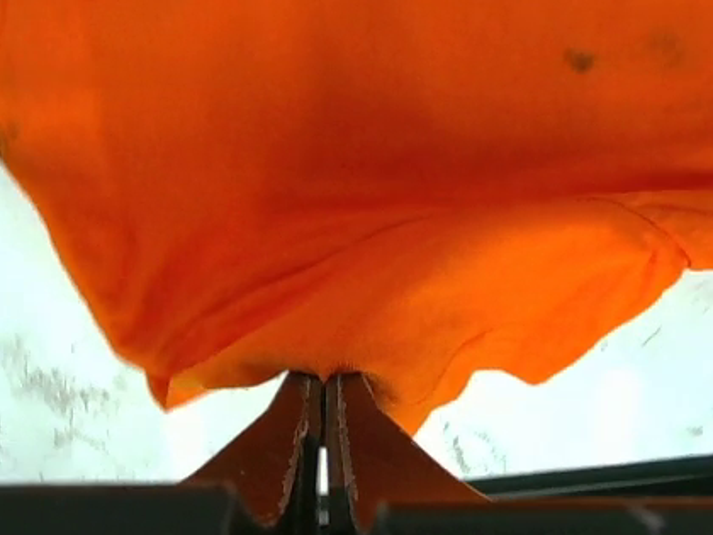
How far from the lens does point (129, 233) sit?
0.248m

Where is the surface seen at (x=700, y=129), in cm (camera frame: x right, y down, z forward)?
(13.1, -5.2, 25.8)

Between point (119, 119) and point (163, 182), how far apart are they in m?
0.027

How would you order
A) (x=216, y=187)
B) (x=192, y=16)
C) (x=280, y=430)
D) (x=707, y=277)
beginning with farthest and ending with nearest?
(x=707, y=277) → (x=216, y=187) → (x=192, y=16) → (x=280, y=430)

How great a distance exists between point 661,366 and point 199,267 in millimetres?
227

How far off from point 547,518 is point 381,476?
4.8 centimetres

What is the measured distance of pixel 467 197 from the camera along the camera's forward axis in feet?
0.843

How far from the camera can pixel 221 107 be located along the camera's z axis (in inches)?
9.35

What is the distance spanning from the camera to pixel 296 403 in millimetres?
106

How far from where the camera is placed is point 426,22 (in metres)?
0.234

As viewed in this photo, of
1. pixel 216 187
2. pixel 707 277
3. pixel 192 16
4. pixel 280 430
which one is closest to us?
pixel 280 430

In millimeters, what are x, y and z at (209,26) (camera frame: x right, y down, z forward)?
(-50, -82, 226)

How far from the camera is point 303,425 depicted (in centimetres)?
9.7

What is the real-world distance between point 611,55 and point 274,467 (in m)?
0.221

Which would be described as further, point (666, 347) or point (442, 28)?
point (666, 347)

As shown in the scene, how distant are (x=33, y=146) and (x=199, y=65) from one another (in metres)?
0.066

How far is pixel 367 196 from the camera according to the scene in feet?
0.828

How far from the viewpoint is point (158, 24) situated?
22.4cm

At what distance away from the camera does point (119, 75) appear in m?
0.229

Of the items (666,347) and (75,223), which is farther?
(666,347)

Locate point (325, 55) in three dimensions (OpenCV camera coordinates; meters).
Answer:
(-0.011, -0.074, 0.234)

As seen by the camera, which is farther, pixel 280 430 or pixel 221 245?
pixel 221 245

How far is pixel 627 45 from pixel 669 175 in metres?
0.053
